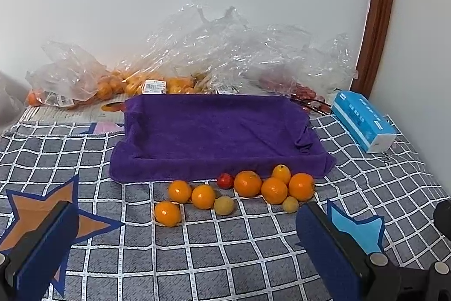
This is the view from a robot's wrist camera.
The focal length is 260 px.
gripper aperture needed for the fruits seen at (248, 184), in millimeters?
43 mm.

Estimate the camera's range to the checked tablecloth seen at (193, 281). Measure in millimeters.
260 mm.

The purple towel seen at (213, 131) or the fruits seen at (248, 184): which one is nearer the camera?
The fruits.

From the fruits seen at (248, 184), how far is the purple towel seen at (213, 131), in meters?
0.160 m.

